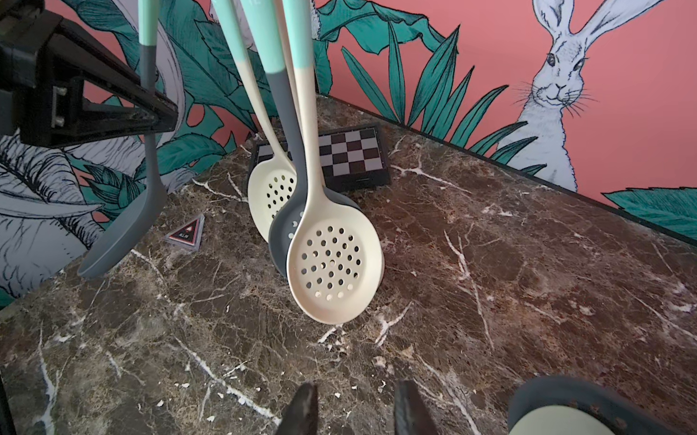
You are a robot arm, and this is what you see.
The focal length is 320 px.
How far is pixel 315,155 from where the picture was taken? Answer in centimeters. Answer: The camera is 25.1 centimeters from pixel 315,155.
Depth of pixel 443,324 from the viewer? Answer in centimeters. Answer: Somewhere near 39.9 centimeters.
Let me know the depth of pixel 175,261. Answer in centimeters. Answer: Close to 51.4 centimeters.
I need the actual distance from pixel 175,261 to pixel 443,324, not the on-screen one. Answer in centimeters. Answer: approx 41.3 centimeters
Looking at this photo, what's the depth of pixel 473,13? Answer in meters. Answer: Around 0.479 meters.
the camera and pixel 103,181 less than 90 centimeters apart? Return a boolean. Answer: True
